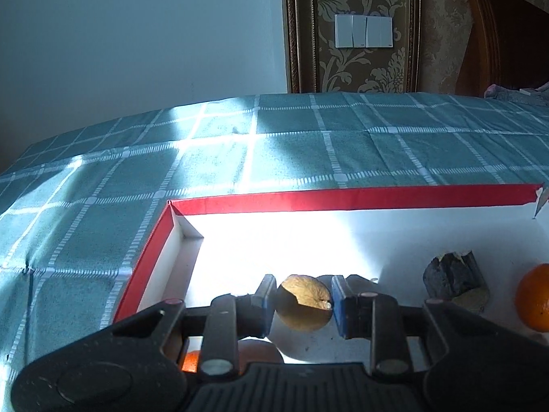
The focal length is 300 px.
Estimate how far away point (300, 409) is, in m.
0.05
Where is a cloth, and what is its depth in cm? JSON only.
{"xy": [76, 208], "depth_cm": 26.0}
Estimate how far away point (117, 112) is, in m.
0.64
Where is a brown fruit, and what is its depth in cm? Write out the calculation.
Pixel: (303, 301)
Edges: (303, 275), (303, 331)
Size in pixels = 331 - 275 = 56 px
Physical size: about 2.8 cm
Distance from the camera = focal length * physical size / size in pixels = 300 * 2.8 / 56 = 15.0 cm
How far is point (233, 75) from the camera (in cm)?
68.5
